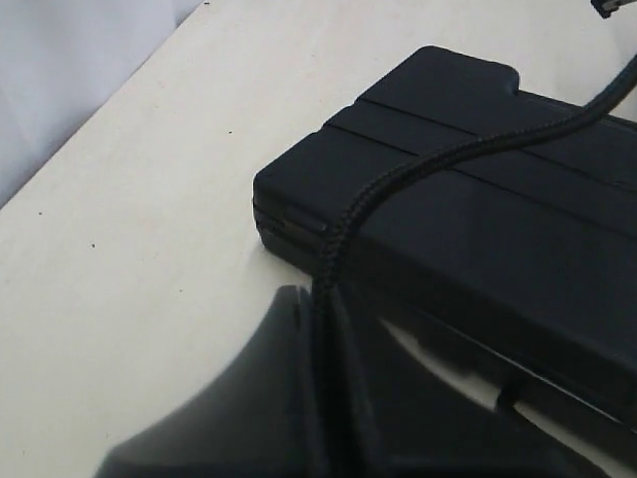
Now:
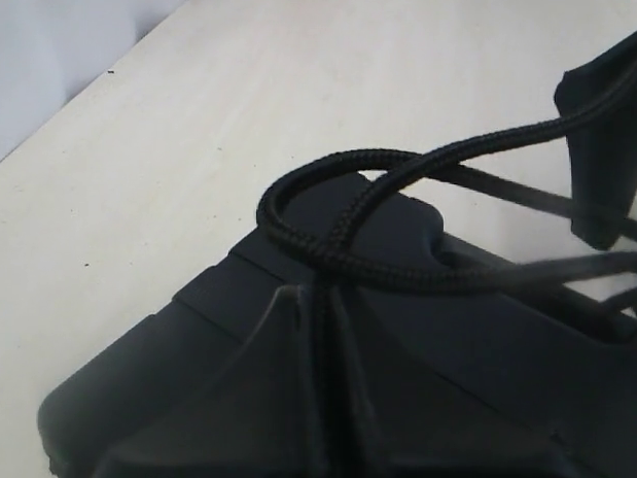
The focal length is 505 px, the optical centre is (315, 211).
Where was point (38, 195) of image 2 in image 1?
[178, 90]
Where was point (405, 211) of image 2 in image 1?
[488, 71]
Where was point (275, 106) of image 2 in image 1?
[352, 24]
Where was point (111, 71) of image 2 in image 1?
[207, 3]
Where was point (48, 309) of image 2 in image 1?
[212, 159]
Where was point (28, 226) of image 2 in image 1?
[177, 109]
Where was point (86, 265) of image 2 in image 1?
[230, 133]
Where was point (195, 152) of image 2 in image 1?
[293, 59]
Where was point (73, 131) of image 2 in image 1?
[190, 46]
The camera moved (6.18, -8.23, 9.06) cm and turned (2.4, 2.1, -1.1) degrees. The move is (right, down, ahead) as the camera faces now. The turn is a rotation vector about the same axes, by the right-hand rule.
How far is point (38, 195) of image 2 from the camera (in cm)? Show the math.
In image 1: (178, 90)
Lens distortion: small
Without the rotation = (178, 90) rotated by (-2.4, -2.1, 1.1) degrees = (161, 108)
Parallax in x = 161 − 38 = 123 px
Pixels from centre = 161 − 315 = -154 px
Depth = (focal length × move right − pixels from centre × move ahead) / parallax = (505 × 6.18 − (-154) × 9.06) / 123 = (3120.9 − (-1395.24)) / 123 = 4516.14 / 123 = 36.7 cm
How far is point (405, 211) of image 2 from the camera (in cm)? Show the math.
In image 1: (488, 71)
Lens distortion: small
Without the rotation = (488, 71) rotated by (-2.4, -2.1, 1.1) degrees = (468, 98)
Parallax in y = 98 − 211 = -113 px
Pixels from centre = 98 − 211 = -113 px
Depth = (focal length × move down − pixels from centre × move ahead) / parallax = (505 × (-8.23) − (-113) × 9.06) / (-113) = (-4156.15 − (-1023.78)) / (-113) = -3132.37 / (-113) = 27.7 cm
